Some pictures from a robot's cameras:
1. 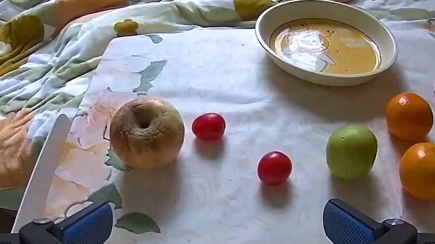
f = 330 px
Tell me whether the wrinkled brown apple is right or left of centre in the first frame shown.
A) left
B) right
A) left
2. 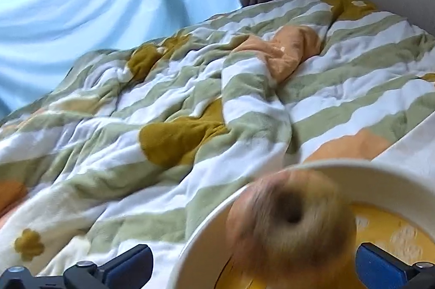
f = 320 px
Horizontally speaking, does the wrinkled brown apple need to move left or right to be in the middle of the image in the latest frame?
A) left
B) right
A) left
